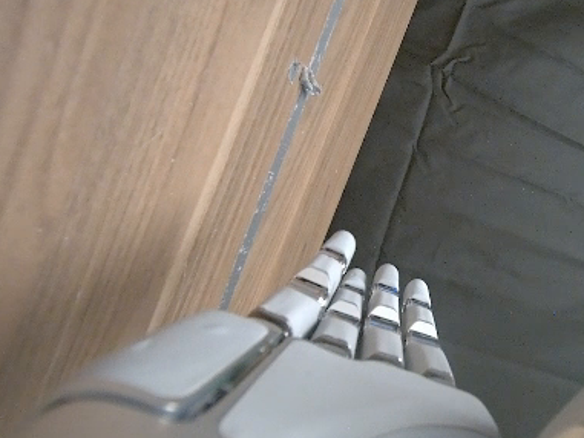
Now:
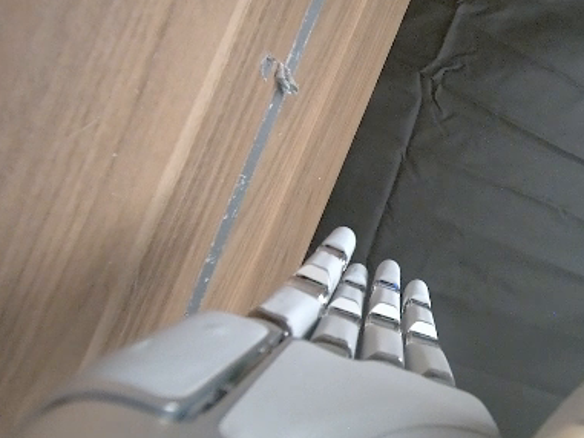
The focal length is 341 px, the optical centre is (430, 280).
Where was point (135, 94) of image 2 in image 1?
[189, 106]
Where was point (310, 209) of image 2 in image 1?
[327, 201]
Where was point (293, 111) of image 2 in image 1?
[314, 109]
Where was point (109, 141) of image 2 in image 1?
[169, 149]
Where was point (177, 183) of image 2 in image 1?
[218, 182]
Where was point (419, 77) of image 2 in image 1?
[430, 69]
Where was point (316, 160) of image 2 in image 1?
[333, 154]
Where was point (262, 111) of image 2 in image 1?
[288, 112]
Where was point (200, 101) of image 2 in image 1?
[238, 108]
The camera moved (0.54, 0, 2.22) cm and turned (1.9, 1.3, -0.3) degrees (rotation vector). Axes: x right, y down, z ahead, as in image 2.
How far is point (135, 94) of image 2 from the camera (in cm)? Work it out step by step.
Same point in image 1: (189, 106)
Lens distortion: small, but non-square pixels can throw off triangulation
Estimated depth ≈ 15.6 cm
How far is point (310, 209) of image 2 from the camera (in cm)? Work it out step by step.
Same point in image 1: (327, 201)
Lens distortion: small, but non-square pixels can throw off triangulation
Estimated depth ≈ 46.1 cm
